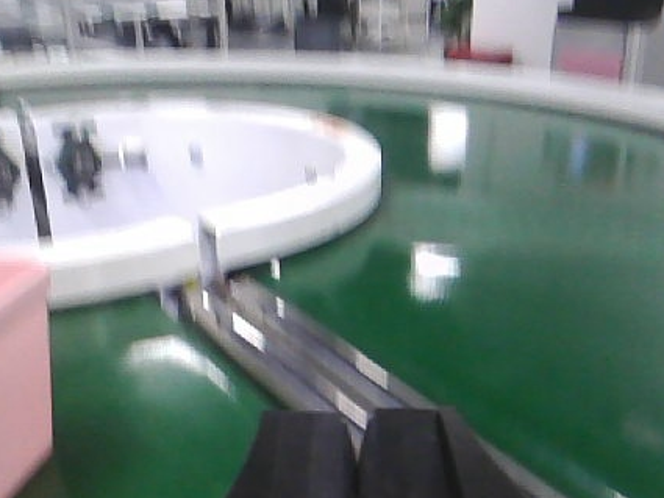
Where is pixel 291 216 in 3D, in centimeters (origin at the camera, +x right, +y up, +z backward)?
(-3.5, 2.8, -66.1)

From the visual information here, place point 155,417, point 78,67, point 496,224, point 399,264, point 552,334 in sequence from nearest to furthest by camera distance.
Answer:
point 155,417, point 552,334, point 399,264, point 496,224, point 78,67

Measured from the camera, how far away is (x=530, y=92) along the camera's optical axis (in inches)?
51.76

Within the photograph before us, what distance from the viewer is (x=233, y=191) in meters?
1.075

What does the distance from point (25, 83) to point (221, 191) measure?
0.623 metres

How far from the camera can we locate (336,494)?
96mm

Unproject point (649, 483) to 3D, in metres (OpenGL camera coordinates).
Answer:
(0.157, -0.117, -0.381)

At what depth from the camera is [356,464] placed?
0.106m

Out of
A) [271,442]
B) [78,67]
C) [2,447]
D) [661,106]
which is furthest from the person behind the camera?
[78,67]

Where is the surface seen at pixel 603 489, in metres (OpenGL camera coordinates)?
(0.134, -0.119, -0.378)

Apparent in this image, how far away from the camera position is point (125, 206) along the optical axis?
3.578 ft

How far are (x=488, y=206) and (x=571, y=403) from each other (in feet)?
1.239

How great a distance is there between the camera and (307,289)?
24.18 inches

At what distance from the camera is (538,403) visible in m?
0.451

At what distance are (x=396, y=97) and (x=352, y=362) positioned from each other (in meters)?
0.925

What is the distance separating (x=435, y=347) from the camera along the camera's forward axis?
0.520m

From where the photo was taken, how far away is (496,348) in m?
0.516

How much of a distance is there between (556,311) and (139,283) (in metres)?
0.313

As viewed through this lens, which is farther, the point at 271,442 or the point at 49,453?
the point at 49,453

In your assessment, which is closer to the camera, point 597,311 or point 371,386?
point 371,386

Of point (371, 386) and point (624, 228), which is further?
point (624, 228)

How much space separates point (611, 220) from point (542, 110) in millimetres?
526

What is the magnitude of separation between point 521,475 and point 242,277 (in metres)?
0.313
